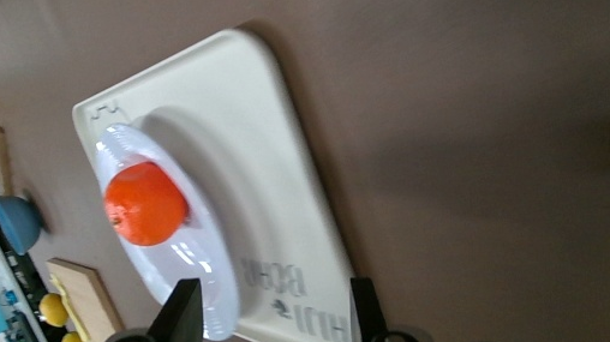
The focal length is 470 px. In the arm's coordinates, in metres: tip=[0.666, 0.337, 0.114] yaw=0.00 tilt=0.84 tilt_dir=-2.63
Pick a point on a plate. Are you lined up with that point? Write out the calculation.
Plate: pixel (195, 252)
Where the gripper would land if it went straight down: (436, 170)
Gap right in the picture ~ -0.242 m
Gap up in the picture ~ -0.204 m
Picture right, in the arm's axes = (cos(yaw), sin(yaw)) = (cos(0.00), sin(0.00)) = (1.000, 0.000)
Picture up, in the arm's axes = (-sin(yaw), cos(yaw)) = (0.000, 1.000)
Move = gap right * picture right + gap up * picture up = -0.242 * (1.000, 0.000) + (-0.204) * (0.000, 1.000) = (-0.242, -0.204) m
Goal = tip + move = (0.666, 0.337) + (-0.242, -0.204) = (0.424, 0.133) m
Distance to move = sqrt((-0.242)**2 + (-0.204)**2) = 0.317 m
Lined up (within 0.02 m)? 0.317 >= 0.02, so no
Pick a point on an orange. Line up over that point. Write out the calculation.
Orange: pixel (147, 208)
Where the gripper would land if it went straight down: (436, 170)
Gap right in the picture ~ -0.236 m
Gap up in the picture ~ -0.121 m
Picture right, in the arm's axes = (cos(yaw), sin(yaw)) = (cos(0.00), sin(0.00)) = (1.000, 0.000)
Picture up, in the arm's axes = (-sin(yaw), cos(yaw)) = (0.000, 1.000)
Move = gap right * picture right + gap up * picture up = -0.236 * (1.000, 0.000) + (-0.121) * (0.000, 1.000) = (-0.236, -0.121) m
Goal = tip + move = (0.666, 0.337) + (-0.236, -0.121) = (0.430, 0.216) m
Distance to move = sqrt((-0.236)**2 + (-0.121)**2) = 0.265 m
Lined up already (within 0.02 m)? 0.265 >= 0.02, so no
